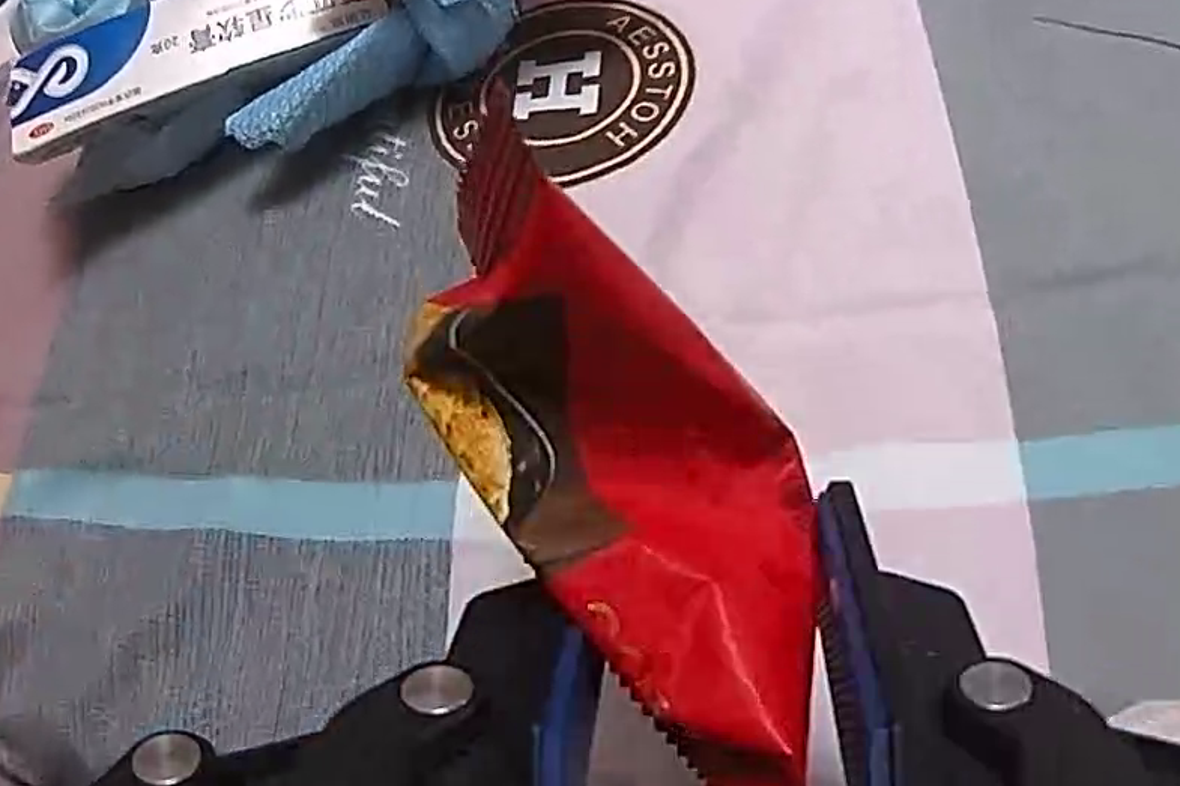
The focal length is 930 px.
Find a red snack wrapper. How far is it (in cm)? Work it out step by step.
Position in the image: (645, 481)
Edge pixels: (519, 547), (739, 376)
Apparent size = √((739 − 519)² + (547 − 376)²) = 279 px
True size ≈ 3.3 cm
Depth = focal length × true size / apparent size = 930 × 3.3 / 279 = 11.0 cm
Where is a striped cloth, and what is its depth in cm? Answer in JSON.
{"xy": [1072, 93], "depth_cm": 25.8}
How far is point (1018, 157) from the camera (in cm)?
24.7
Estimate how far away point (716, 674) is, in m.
0.090
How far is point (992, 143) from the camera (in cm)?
24.9
